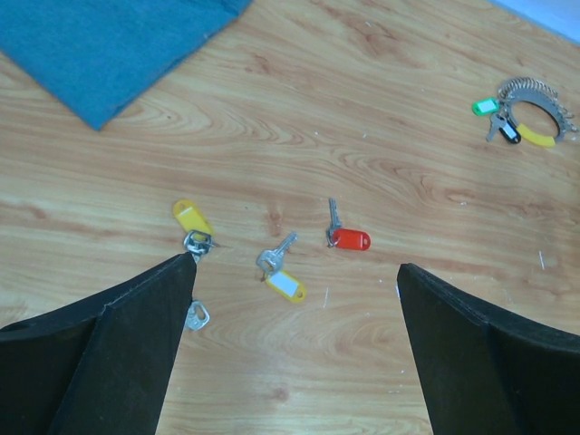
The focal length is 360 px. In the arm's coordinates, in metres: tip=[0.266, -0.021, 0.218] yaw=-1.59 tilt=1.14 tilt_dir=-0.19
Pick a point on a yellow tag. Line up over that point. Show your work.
Yellow tag: pixel (281, 281)
Spot straight below the gripper: (220, 287)
Gap right in the picture ≈ 0.060 m
Gap up in the picture ≈ 0.008 m
Picture right, in the arm's axes = (cos(yaw), sin(yaw)) = (cos(-1.59), sin(-1.59)) = (-0.019, -1.000)
Picture up, in the arm's axes = (-sin(yaw), cos(yaw)) = (1.000, -0.019)
Move = gap right × picture right + gap up × picture up = 0.060 × (-0.019, -1.000) + 0.008 × (1.000, -0.019) = (0.007, -0.060) m
Goal = tip + move = (0.266, -0.021) + (0.007, -0.060) = (0.273, -0.081) m
Length of the move = √(0.007² + (-0.060)²) = 0.060 m
Lined up before moving (within 0.02 m)? 0.060 ≥ 0.02, so no
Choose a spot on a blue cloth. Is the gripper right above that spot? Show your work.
Blue cloth: pixel (95, 52)
Spot straight below the gripper: (220, 287)
Gap right in the picture ≈ -0.134 m
Gap up in the picture ≈ 0.203 m
Picture right, in the arm's axes = (cos(yaw), sin(yaw)) = (cos(-1.59), sin(-1.59)) = (-0.019, -1.000)
Picture up, in the arm's axes = (-sin(yaw), cos(yaw)) = (1.000, -0.019)
Move = gap right × picture right + gap up × picture up = -0.134 × (-0.019, -1.000) + 0.203 × (1.000, -0.019) = (0.206, 0.130) m
Goal = tip + move = (0.266, -0.021) + (0.206, 0.130) = (0.472, 0.109) m
Length of the move = √(0.206² + 0.130²) = 0.244 m
Lined up (within 0.02 m)? 0.244 ≥ 0.02, so no
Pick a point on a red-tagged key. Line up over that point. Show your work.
Red-tagged key: pixel (345, 239)
Spot straight below the gripper: (220, 287)
Gap right in the picture ≈ 0.132 m
Gap up in the picture ≈ 0.057 m
Picture right, in the arm's axes = (cos(yaw), sin(yaw)) = (cos(-1.59), sin(-1.59)) = (-0.019, -1.000)
Picture up, in the arm's axes = (-sin(yaw), cos(yaw)) = (1.000, -0.019)
Move = gap right × picture right + gap up × picture up = 0.132 × (-0.019, -1.000) + 0.057 × (1.000, -0.019) = (0.054, -0.133) m
Goal = tip + move = (0.266, -0.021) + (0.054, -0.133) = (0.320, -0.154) m
Length of the move = √(0.054² + (-0.133)²) = 0.144 m
Lined up before moving (within 0.02 m)? 0.144 ≥ 0.02, so no
